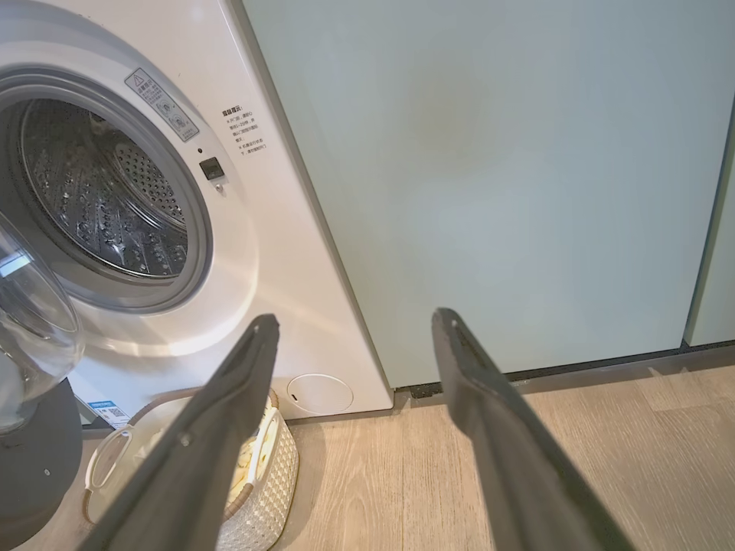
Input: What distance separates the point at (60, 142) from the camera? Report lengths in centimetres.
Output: It's about 48.5 centimetres away.
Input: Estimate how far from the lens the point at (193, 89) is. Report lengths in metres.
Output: 0.351 metres or so.
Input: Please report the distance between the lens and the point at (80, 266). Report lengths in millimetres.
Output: Around 551 millimetres.
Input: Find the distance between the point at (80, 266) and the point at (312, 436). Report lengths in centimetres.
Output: About 46.6 centimetres, straight-line.
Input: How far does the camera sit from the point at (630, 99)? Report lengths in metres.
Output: About 0.347 metres.
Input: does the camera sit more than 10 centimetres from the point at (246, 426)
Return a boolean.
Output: false
